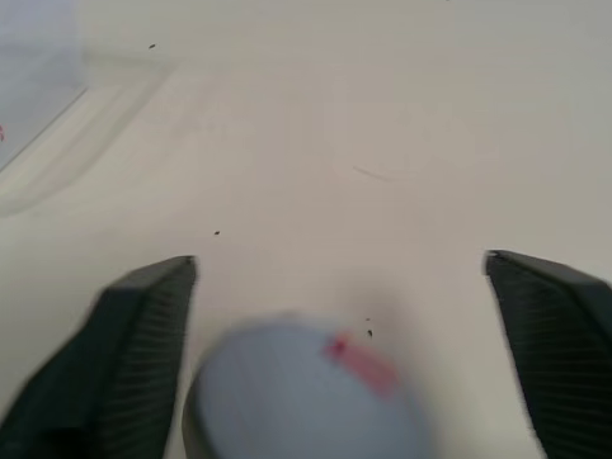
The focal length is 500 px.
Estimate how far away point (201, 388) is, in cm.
9.3
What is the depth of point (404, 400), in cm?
9.7
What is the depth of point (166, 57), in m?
0.227
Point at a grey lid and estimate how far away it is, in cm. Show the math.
Position in the image: (309, 441)
Edges: (183, 432), (432, 432)
Size in the image = 432 - 183 = 249 px
True size ~ 4.6 cm
Depth = focal length * true size / size in the image = 500 * 4.6 / 249 = 9.2 cm
